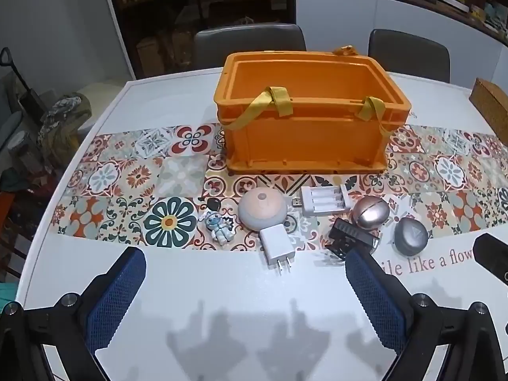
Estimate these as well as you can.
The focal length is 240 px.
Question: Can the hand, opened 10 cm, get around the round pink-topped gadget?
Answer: Yes

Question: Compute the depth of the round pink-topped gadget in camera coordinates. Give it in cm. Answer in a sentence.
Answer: The round pink-topped gadget appears at a camera distance of 33.8 cm.

